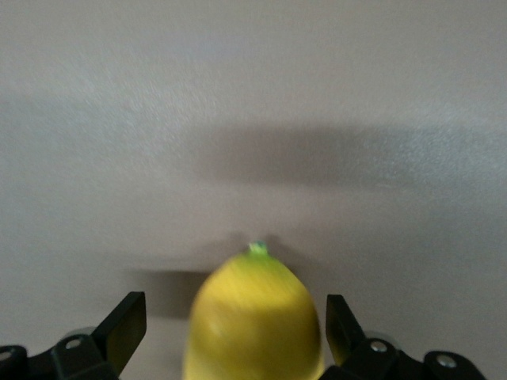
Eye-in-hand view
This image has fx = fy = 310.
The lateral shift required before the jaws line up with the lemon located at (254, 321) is 1.0 cm to the right.
